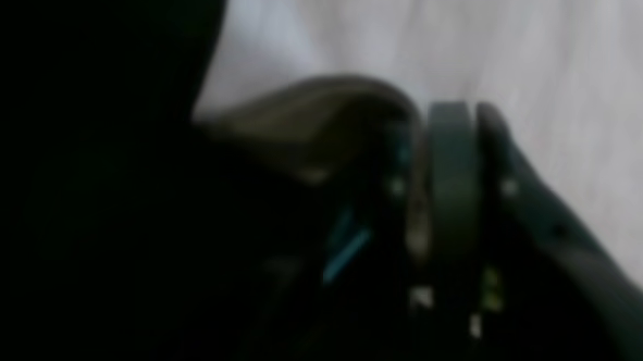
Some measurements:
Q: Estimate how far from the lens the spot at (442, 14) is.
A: Estimated at 0.175 m.
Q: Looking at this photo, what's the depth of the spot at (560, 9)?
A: Its depth is about 0.180 m.
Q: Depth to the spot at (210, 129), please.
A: Close to 0.158 m.
